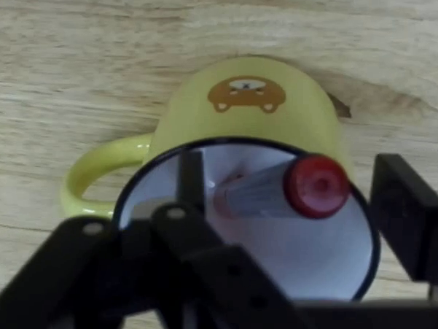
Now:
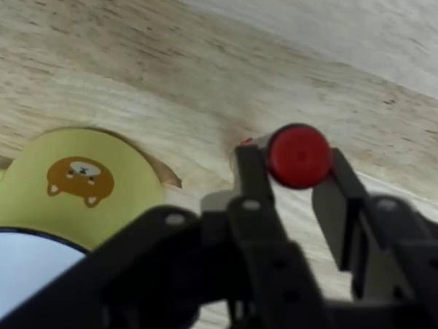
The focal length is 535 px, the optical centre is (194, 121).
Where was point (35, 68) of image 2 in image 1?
[163, 18]
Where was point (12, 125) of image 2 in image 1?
[150, 94]
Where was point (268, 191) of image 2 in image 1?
on the gripper
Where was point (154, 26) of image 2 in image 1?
out of view
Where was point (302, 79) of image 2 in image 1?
out of view
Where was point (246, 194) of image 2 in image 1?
on the gripper
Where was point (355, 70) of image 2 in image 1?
out of view
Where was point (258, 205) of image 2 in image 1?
on the gripper
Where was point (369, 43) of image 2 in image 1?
out of view
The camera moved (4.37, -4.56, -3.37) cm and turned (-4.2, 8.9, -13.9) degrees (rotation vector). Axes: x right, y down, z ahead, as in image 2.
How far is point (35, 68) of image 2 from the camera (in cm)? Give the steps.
In image 1: (163, 18)
Lens distortion: small
Corrected for the turn = (163, 18) rotated by (4.2, -8.9, 13.9) degrees = (109, -40)
Parallax in y = -40 - 68 = -108 px
Pixels from centre = -40 - 121 = -161 px
Depth = (focal length × move down - pixels from centre × move ahead) / parallax = (535 × (-4.56) - (-161) × (-3.37)) / (-108) = (-2439.6 - 542.57) / (-108) = -2982.17 / (-108) = 27.6 cm
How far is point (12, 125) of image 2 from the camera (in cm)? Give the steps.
In image 1: (150, 94)
Lens distortion: small
Corrected for the turn = (150, 94) rotated by (4.2, -8.9, 13.9) degrees = (78, 33)
Parallax in y = 33 - 125 = -92 px
Pixels from centre = 33 - 121 = -88 px
Depth = (focal length × move down - pixels from centre × move ahead) / parallax = (535 × (-4.56) - (-88) × (-3.37)) / (-92) = (-2439.6 - 296.56) / (-92) = -2736.16 / (-92) = 29.7 cm
